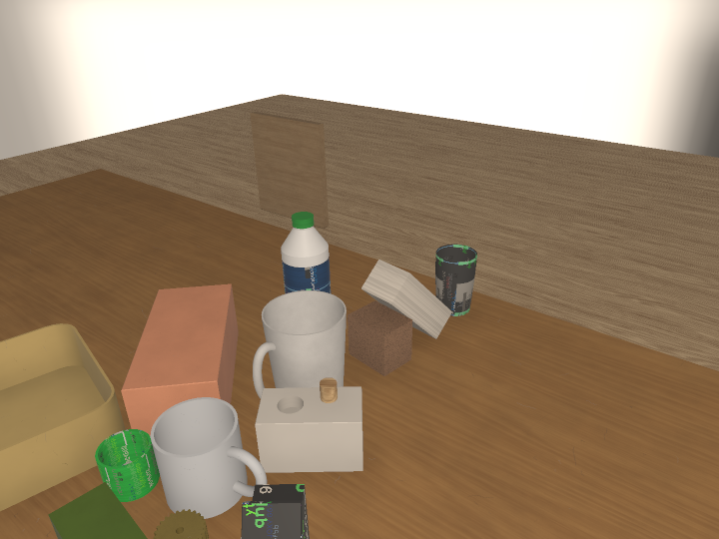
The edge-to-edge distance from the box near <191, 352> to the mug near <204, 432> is 2.3 cm.
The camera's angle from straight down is 62°.
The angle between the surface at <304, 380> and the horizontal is 86°.
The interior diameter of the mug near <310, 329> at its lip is 8.9 cm.
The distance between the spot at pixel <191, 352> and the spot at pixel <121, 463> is 13.0 cm.
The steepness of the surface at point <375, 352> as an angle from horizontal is 90°.
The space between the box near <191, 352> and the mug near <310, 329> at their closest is 3.4 cm.
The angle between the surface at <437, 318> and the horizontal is 90°.
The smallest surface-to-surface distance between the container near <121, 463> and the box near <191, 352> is 2.0 cm.
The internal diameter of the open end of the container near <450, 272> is 5.5 cm.
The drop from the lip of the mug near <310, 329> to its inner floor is 11.7 cm.
